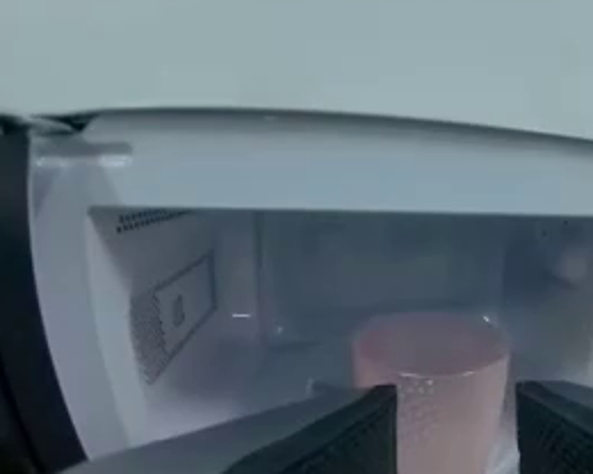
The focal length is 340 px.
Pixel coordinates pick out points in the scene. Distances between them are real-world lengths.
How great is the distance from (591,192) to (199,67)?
139 mm

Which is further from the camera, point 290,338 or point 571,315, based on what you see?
point 290,338

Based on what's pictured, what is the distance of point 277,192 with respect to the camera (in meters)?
0.107

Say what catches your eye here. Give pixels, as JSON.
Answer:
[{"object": "pink cup", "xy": [432, 402]}]

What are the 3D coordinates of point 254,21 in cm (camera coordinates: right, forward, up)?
(-1.7, 10.2, 6.5)

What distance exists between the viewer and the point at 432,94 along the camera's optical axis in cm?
9.6

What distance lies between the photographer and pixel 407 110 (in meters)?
0.097

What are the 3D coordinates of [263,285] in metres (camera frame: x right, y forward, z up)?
(-0.034, 0.370, -0.049)

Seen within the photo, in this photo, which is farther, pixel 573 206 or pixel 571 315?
pixel 571 315

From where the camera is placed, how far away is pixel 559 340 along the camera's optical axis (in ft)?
0.759

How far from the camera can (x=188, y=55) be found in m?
0.105

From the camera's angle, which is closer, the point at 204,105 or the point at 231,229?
the point at 204,105

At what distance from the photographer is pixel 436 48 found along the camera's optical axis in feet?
0.311

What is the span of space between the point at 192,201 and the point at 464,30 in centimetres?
10.2

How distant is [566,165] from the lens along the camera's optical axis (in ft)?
0.295

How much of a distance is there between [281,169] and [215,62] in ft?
0.127

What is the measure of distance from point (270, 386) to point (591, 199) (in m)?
0.288

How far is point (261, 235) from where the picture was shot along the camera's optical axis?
1.191 feet
